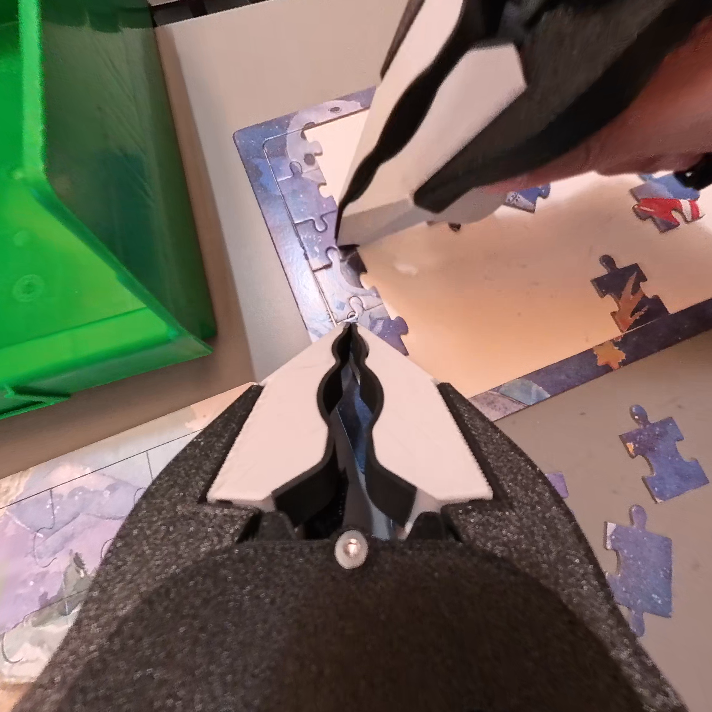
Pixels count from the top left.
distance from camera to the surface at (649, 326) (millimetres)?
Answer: ~154 millimetres
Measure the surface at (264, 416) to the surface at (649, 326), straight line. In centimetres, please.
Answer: ~19.4 centimetres
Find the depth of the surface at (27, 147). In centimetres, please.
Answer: ~6.0 centimetres
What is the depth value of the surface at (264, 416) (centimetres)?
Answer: ~8.3 centimetres
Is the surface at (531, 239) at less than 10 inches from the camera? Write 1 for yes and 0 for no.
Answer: 1
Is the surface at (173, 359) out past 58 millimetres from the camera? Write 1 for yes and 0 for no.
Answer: 1
